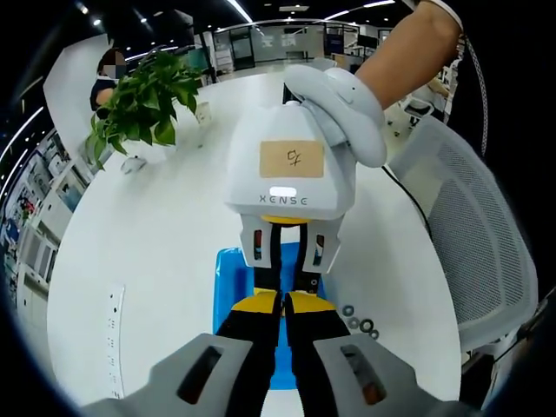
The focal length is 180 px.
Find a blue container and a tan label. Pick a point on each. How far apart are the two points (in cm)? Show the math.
Blue container: at (234, 284), depth ≈ 23.1 cm
Tan label: at (284, 158), depth ≈ 7.4 cm
Offset across the image ≈ 14.0 cm
Depth offset = 23.1 − 7.4 = 15.7 cm
Total distance = √(offset across the image² + depth offset²) = √(14.0² + 15.7²) = 21.0 cm
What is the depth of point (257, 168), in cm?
7.5
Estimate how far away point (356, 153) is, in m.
0.080
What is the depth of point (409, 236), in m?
0.256
